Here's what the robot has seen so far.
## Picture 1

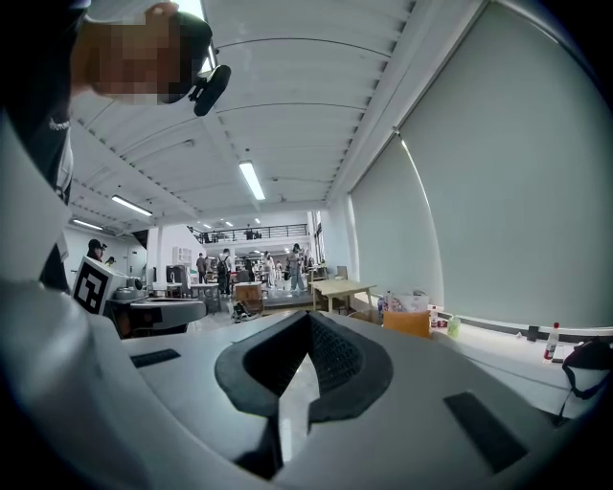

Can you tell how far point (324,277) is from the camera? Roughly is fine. ~14 feet
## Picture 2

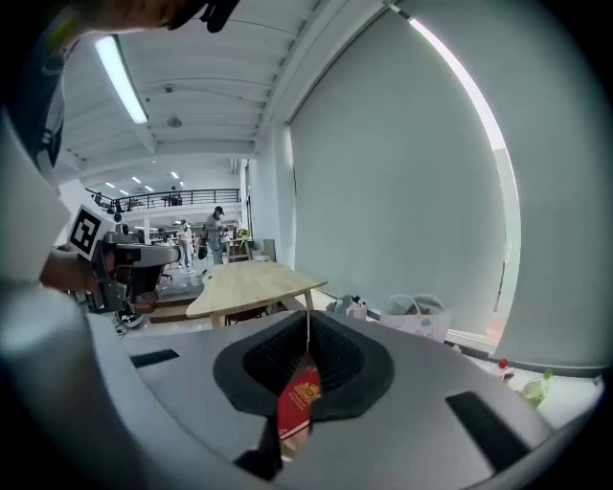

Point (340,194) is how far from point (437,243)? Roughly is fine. ~2 feet
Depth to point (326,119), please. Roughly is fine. ~3 feet
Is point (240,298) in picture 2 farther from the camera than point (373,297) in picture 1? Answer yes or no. No
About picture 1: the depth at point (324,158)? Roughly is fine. ~8 feet
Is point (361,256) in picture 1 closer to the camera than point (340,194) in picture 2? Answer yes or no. No
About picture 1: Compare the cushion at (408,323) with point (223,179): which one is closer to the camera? The cushion at (408,323)
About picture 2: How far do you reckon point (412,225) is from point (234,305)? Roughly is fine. ~3 feet
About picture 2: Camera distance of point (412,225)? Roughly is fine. ~2 feet
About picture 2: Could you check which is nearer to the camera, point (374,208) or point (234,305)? Point (234,305)
